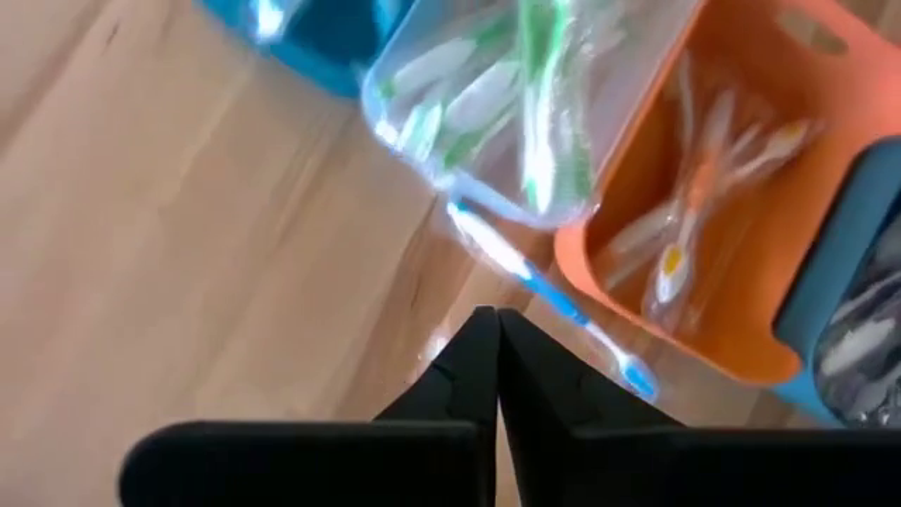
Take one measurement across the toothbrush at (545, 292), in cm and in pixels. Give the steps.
Actual size ≈ 18.8 cm
Endpoints: (448, 203), (657, 393)
Size in pixels = √((657 − 448)² + (393 − 203)²) = 282 px
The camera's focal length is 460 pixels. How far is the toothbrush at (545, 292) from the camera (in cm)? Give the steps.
Distance = focal length × actual size ÷ size in pixels = 460 × 18.8 ÷ 282 = 30.7 cm
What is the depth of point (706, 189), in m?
0.270
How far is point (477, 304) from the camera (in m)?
0.290
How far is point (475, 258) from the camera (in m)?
0.290
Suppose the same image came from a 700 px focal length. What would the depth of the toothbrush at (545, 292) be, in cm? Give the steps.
Distance = focal length × actual size ÷ size in pixels = 700 × 18.8 ÷ 282 = 46.7 cm
